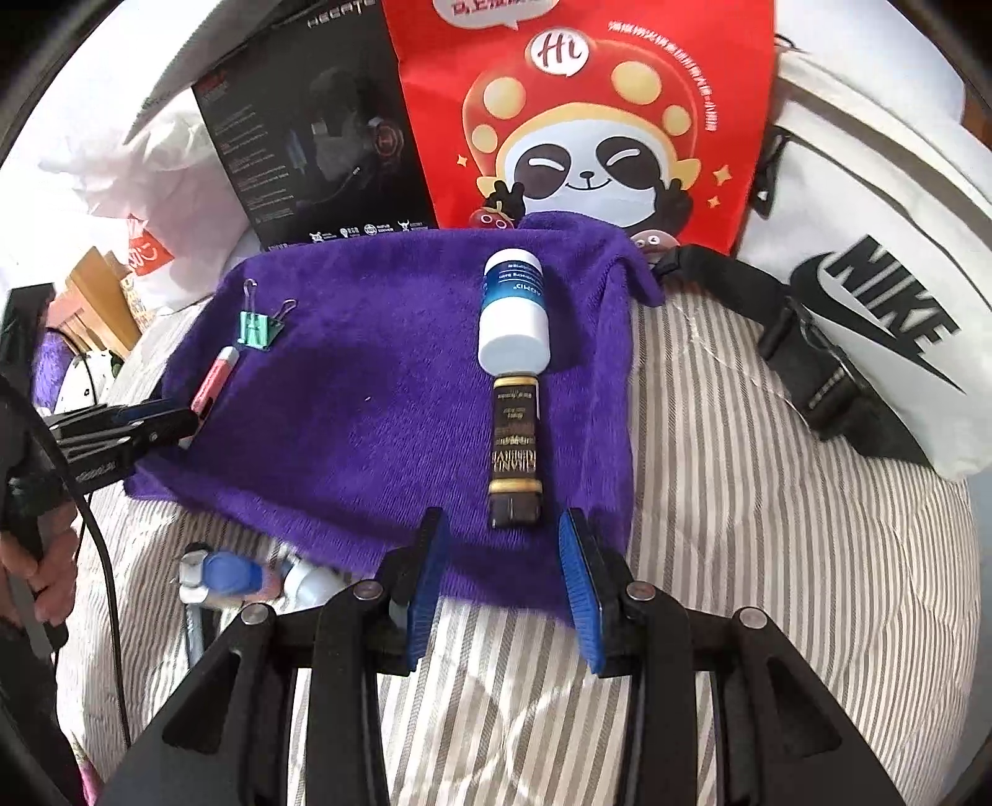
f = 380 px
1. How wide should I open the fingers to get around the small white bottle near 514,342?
~0.033 meters
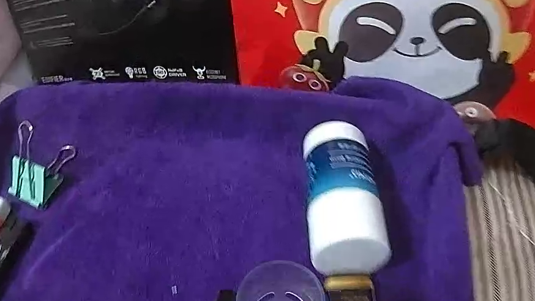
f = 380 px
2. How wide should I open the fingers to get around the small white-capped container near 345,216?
~0.033 meters
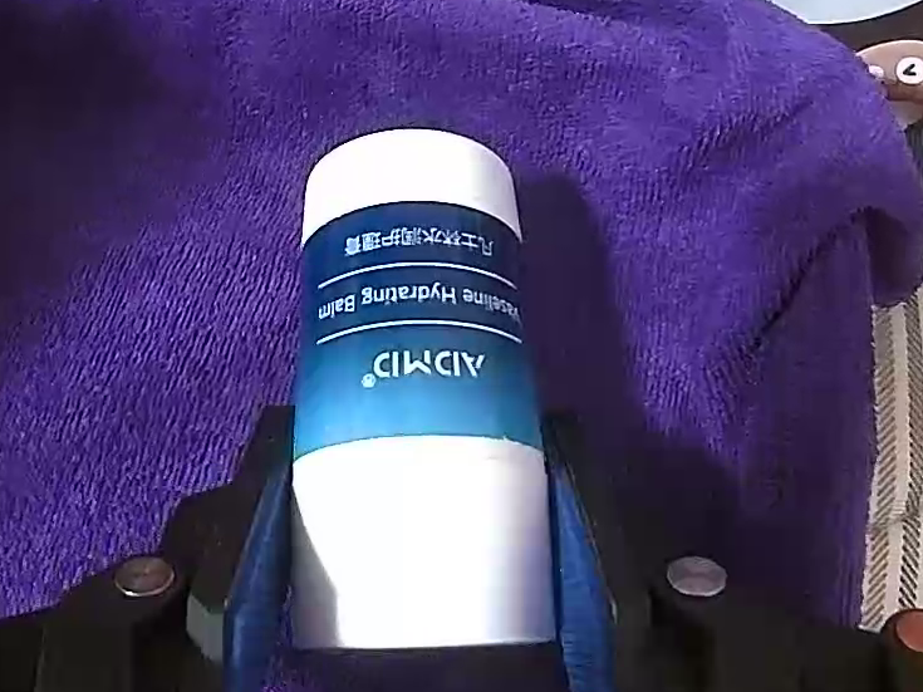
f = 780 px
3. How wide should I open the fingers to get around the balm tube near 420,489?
~0.032 meters
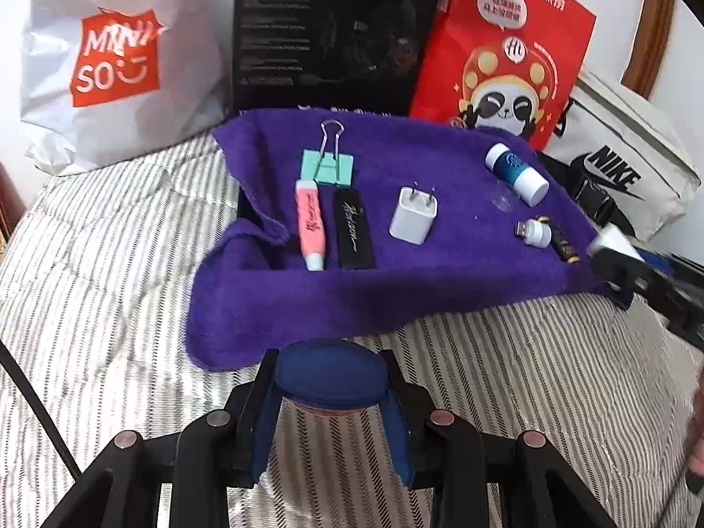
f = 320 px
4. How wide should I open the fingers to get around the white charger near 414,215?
~0.028 meters
